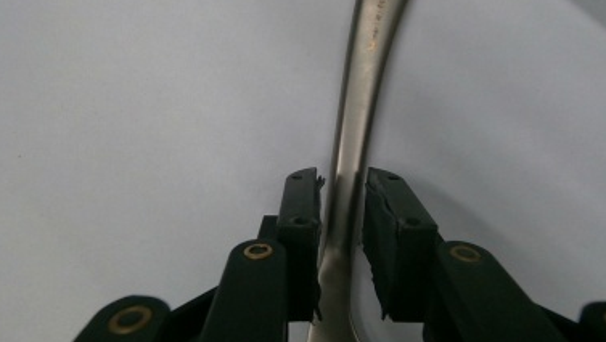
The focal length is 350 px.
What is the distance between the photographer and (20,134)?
13.1 cm

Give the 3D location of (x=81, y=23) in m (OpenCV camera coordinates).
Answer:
(-0.084, -0.056, 0.132)

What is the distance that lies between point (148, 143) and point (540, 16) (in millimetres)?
142

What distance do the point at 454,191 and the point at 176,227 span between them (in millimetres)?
95

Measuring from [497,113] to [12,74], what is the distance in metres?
0.177

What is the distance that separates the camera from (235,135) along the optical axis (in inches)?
4.83

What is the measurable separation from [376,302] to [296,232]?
1.98 inches

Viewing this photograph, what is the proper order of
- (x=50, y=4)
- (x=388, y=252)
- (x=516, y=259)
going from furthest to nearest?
(x=50, y=4) > (x=516, y=259) > (x=388, y=252)

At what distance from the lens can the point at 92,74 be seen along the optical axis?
0.130 metres

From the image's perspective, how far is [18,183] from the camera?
0.129 metres

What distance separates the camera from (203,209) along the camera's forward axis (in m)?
0.122

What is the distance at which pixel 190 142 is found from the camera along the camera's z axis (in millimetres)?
124

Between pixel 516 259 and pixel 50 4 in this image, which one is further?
pixel 50 4

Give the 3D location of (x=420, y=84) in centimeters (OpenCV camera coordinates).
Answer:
(4.0, -2.9, 11.8)

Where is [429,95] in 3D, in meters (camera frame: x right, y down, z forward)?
(0.043, -0.026, 0.117)

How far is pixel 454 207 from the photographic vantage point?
0.114m

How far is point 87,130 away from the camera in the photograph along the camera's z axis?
12.8 centimetres

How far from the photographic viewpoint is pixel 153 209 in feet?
0.405

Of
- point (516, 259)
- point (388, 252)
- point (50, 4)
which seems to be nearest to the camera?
point (388, 252)

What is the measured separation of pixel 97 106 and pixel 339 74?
0.089m

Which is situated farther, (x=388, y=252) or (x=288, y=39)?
(x=288, y=39)

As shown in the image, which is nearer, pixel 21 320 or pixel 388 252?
pixel 388 252

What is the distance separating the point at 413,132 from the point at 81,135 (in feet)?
0.391
